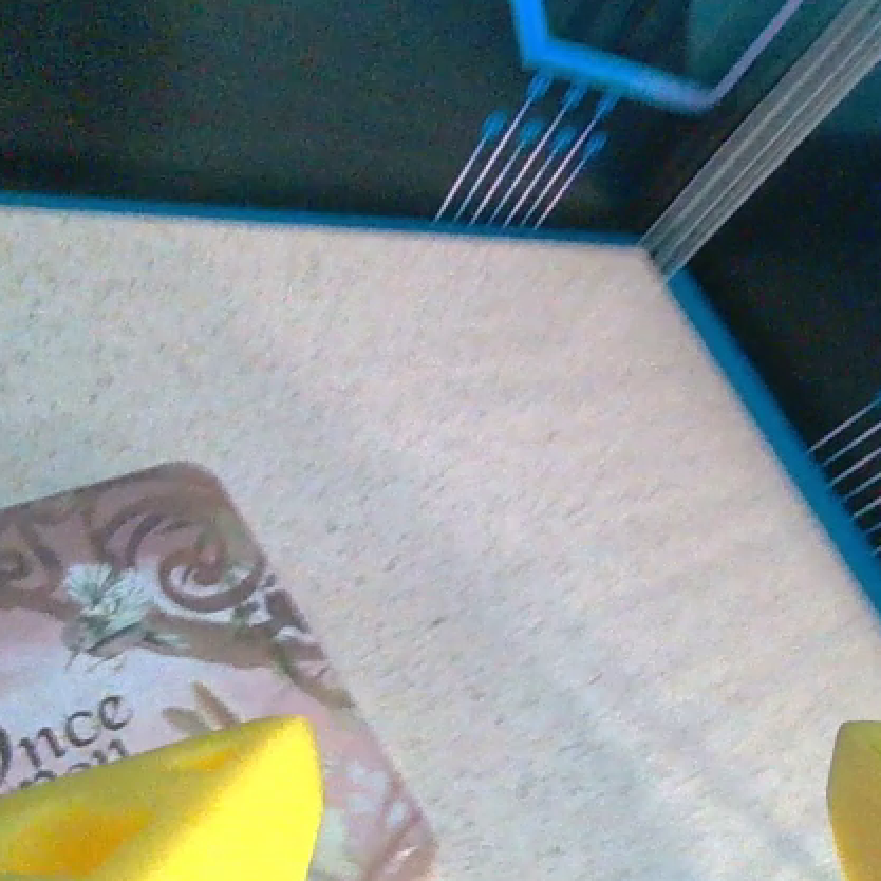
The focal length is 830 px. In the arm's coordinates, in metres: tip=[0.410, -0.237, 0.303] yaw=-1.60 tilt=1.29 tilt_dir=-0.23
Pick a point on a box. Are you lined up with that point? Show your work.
Box: pixel (100, 630)
Going straight down, the gripper lands: below the image
Offset right in the image ≈ -0.049 m
Offset up in the image ≈ 0.098 m
Image right, in the arm's axes = (cos(yaw), sin(yaw)) = (cos(-1.60), sin(-1.60)) = (-0.029, -1.000)
Image up, in the arm's axes = (-sin(yaw), cos(yaw)) = (1.000, -0.029)
Move = offset right × image right + offset up × image up = -0.049 × (-0.029, -1.000) + 0.098 × (1.000, -0.029) = (0.099, 0.046) m
New position = tip + move = (0.410, -0.237) + (0.099, 0.046) = (0.509, -0.191) m
Length of the move = √(0.099² + 0.046²) = 0.109 m
Lined up (within 0.02 m)? 0.109 ≥ 0.02, so no
